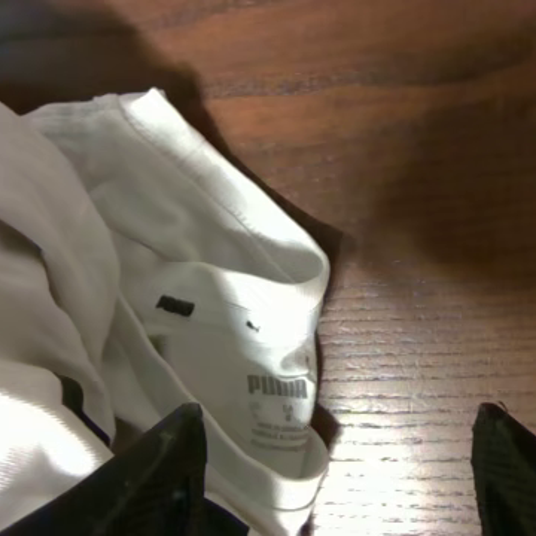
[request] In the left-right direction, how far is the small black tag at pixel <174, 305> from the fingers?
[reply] Left 54 mm
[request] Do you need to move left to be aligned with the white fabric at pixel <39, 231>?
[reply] Yep
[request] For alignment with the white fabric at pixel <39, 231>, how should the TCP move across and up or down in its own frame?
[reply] Left 81 mm, up 26 mm
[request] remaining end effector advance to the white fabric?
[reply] 49 mm
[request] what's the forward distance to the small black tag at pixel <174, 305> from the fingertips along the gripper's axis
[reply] 66 mm
